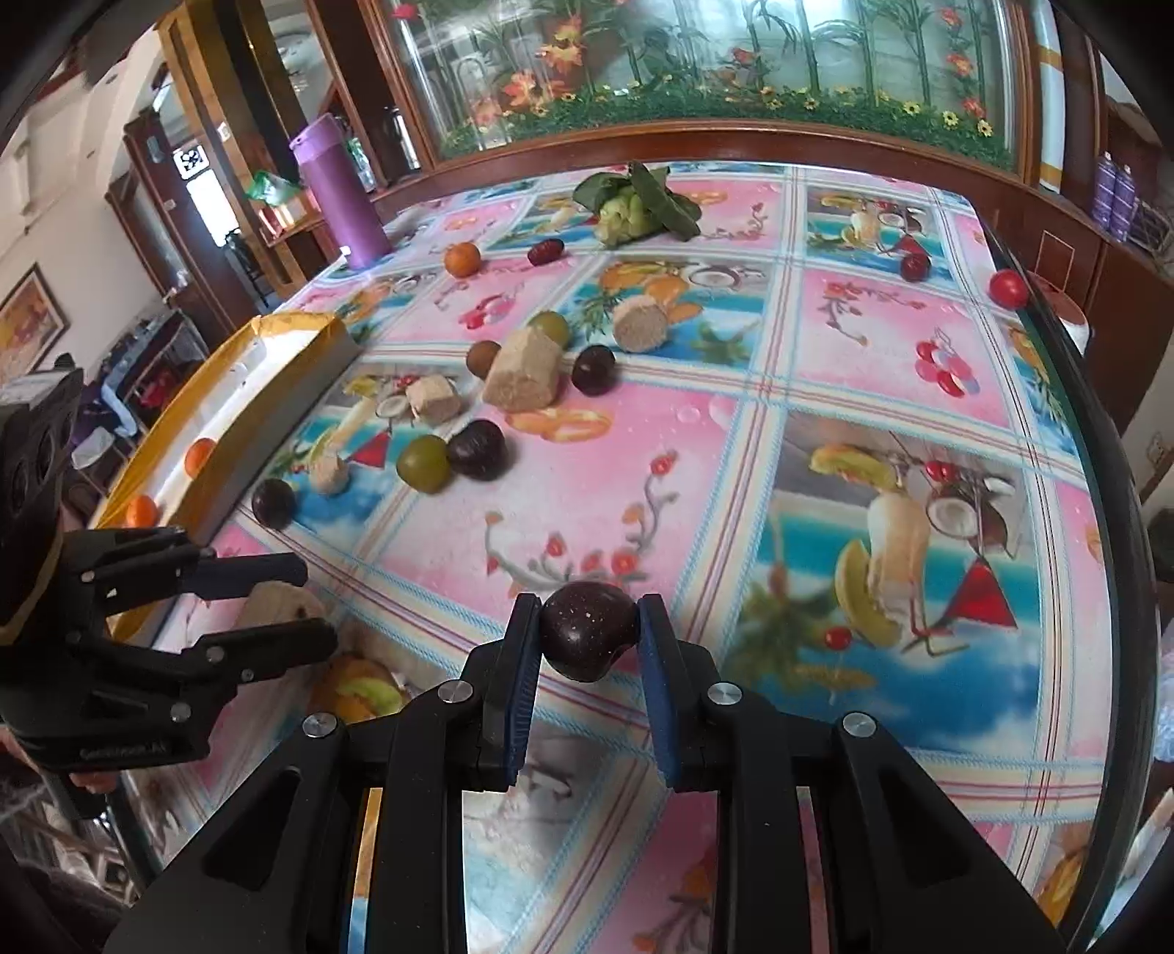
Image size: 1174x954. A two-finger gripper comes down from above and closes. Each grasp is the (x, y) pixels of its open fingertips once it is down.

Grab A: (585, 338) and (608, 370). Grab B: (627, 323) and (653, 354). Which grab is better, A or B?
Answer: B

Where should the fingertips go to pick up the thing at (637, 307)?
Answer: [[578, 346], [707, 331]]

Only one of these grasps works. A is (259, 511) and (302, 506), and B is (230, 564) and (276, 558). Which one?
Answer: A

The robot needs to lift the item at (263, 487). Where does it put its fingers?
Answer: [[250, 553], [310, 467]]

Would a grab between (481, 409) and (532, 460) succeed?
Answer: No

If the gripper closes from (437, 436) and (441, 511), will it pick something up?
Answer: Yes

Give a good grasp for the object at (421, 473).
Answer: [[387, 478], [537, 453]]

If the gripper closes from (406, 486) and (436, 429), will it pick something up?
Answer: No

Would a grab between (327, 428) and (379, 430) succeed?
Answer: No

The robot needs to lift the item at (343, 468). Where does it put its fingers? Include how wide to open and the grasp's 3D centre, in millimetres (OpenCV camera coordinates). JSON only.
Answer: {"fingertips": [[307, 509], [362, 453]], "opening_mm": 44, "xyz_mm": [-134, -5, 216]}

